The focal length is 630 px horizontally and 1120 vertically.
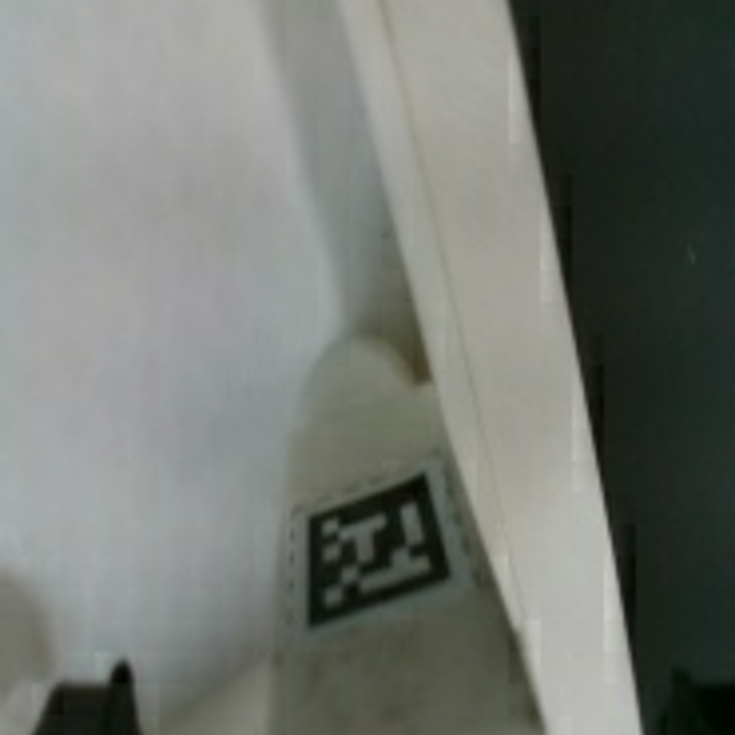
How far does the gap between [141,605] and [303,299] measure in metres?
0.058

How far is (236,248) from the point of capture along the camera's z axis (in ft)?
0.455

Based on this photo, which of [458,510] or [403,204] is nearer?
[458,510]

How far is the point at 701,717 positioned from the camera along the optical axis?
7.7cm

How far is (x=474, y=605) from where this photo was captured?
0.080 m

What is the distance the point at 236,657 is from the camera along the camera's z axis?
154mm

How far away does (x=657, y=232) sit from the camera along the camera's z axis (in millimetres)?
152

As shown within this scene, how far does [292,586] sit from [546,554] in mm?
62

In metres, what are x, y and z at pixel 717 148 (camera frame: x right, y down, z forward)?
(0.082, -0.029, 0.150)

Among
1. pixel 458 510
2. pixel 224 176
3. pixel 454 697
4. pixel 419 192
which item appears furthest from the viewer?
pixel 224 176

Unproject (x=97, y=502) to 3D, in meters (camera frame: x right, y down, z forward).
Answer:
(-0.063, 0.018, 0.146)

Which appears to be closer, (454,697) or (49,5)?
(454,697)

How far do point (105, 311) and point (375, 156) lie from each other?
63 millimetres

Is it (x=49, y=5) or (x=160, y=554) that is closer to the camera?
(x=49, y=5)

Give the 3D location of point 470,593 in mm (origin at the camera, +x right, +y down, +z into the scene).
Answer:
(13, 17, 82)

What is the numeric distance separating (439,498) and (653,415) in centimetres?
8.8

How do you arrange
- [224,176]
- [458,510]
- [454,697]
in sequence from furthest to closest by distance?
[224,176], [458,510], [454,697]

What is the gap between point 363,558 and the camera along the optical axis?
9.2 centimetres

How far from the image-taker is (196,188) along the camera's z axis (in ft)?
0.447

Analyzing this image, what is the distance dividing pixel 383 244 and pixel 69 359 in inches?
2.84

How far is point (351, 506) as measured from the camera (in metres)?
0.103

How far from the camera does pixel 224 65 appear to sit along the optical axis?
132mm

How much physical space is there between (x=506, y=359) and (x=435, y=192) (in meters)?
0.024
